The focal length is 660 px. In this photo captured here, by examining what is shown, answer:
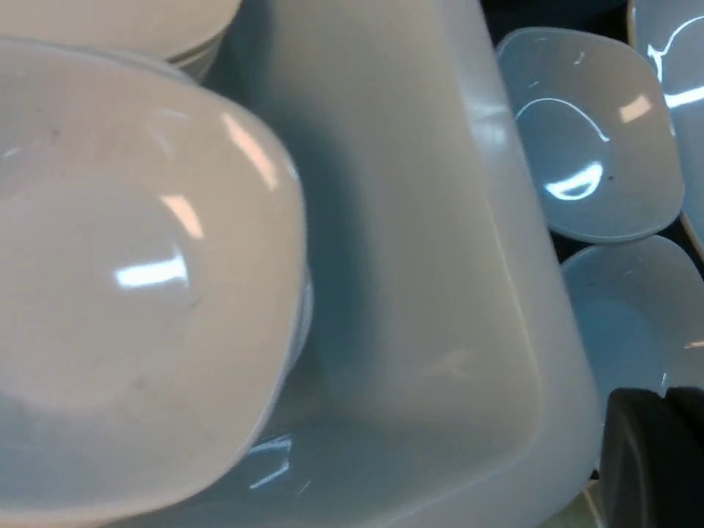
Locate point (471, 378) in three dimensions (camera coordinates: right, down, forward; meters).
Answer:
(0.038, 0.036, 0.208)

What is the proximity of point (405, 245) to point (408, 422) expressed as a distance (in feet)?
0.22

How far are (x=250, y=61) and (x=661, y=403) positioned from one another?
9.74 inches

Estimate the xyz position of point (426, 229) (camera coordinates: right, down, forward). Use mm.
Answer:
(24, -11, 212)

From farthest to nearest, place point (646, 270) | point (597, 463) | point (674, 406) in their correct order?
point (646, 270), point (597, 463), point (674, 406)

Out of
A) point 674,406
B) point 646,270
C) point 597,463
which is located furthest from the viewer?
point 646,270

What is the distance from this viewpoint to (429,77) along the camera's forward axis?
0.650 ft

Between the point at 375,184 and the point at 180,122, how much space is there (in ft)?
0.22

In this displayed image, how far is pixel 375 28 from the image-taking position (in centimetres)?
21.3

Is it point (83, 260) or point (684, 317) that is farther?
point (684, 317)

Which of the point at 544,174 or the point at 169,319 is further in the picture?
the point at 544,174

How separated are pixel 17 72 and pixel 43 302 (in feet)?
0.21

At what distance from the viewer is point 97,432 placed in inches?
7.68

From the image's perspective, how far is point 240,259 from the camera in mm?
209

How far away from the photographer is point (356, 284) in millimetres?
260

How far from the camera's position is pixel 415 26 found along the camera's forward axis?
0.20 m

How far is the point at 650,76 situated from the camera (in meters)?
0.39

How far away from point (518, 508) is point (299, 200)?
0.11 m

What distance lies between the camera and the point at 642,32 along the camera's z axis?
420mm

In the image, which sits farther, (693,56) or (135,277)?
(693,56)

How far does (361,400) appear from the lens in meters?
0.28

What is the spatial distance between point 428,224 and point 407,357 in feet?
0.18

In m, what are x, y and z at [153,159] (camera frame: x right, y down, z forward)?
(-0.061, -0.033, 0.213)
